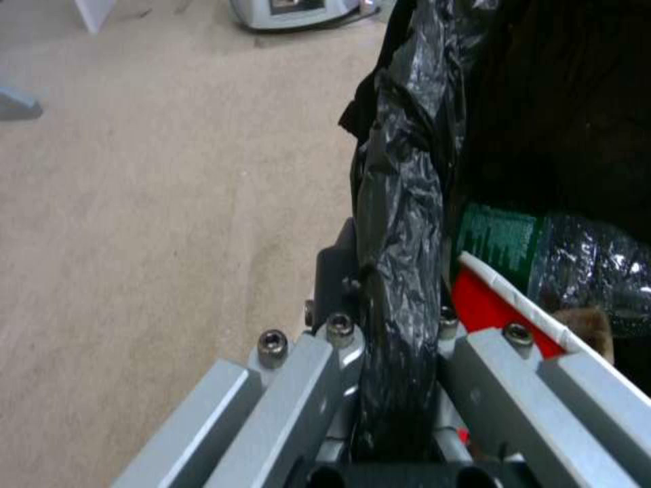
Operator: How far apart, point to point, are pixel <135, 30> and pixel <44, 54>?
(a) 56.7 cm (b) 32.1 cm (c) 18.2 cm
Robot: (b)
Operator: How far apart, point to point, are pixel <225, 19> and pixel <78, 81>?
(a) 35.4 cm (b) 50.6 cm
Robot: (b)
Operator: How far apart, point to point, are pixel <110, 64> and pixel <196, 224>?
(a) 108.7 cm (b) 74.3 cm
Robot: (b)
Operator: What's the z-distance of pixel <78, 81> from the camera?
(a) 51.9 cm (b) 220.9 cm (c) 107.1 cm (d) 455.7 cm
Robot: (c)
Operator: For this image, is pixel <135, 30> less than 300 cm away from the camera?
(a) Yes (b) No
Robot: (a)
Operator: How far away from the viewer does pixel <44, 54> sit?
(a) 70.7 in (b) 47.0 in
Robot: (b)
